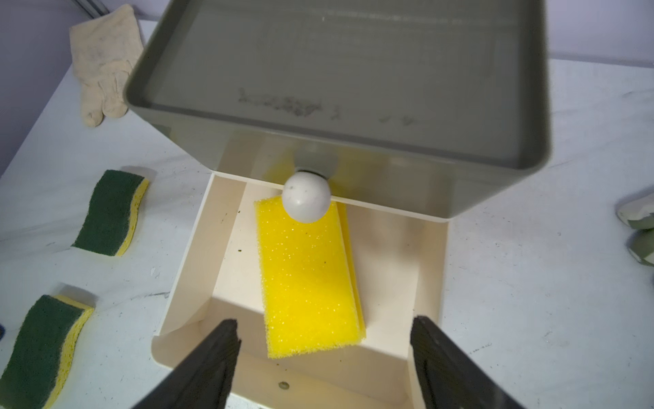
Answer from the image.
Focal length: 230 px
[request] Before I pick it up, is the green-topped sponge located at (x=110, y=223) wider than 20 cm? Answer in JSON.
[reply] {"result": false}
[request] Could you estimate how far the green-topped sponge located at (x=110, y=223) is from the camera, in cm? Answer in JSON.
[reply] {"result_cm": 32.0}
